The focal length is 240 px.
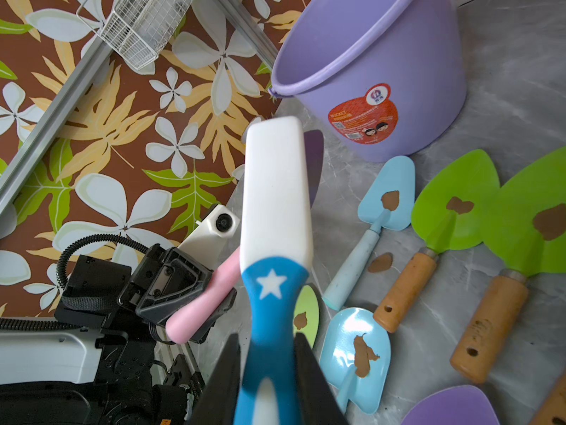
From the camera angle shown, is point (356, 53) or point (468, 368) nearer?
point (468, 368)

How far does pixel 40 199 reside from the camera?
0.452 m

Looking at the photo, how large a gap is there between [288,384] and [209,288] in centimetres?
13.6

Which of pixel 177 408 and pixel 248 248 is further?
pixel 177 408

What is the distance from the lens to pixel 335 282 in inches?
11.64

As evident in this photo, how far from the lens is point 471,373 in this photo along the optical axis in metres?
0.187

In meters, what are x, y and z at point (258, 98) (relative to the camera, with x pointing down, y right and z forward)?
(-0.327, -0.077, 0.727)

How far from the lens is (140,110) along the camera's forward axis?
54.0cm

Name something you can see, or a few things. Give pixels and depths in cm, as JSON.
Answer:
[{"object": "white brush", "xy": [276, 191], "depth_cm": 12.1}]

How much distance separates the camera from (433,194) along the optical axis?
286 mm

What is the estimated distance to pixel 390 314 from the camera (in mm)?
237

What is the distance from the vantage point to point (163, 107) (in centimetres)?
57.1

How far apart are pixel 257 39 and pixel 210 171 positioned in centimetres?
37.3

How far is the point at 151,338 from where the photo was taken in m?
0.286

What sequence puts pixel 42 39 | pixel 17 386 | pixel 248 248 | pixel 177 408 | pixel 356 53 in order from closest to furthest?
pixel 248 248, pixel 356 53, pixel 17 386, pixel 177 408, pixel 42 39

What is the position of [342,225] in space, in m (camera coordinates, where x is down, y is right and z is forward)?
(0.018, 0.086, 0.365)

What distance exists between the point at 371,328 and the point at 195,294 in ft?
0.618

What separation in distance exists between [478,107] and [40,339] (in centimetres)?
56.0
